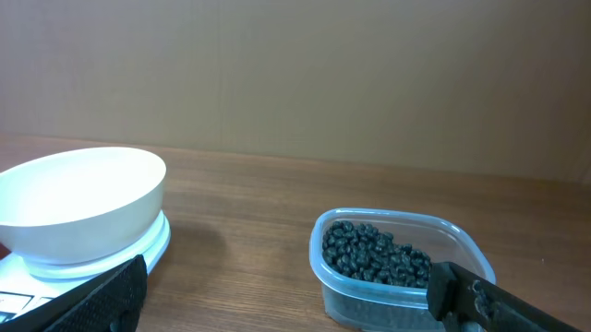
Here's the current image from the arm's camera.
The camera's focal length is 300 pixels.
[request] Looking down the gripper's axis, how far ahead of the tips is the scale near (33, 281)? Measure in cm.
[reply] About 13.8 cm.
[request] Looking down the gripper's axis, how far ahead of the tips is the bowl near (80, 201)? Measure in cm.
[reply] About 23.9 cm.
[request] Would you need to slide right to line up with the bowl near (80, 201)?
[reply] No.
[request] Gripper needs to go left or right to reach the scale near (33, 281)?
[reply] Left.
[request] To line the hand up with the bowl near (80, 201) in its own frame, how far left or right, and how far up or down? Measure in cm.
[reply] Left: 26.2 cm, down: 12.1 cm.
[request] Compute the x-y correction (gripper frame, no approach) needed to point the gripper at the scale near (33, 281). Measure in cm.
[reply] Left: 24.8 cm, down: 14.8 cm.
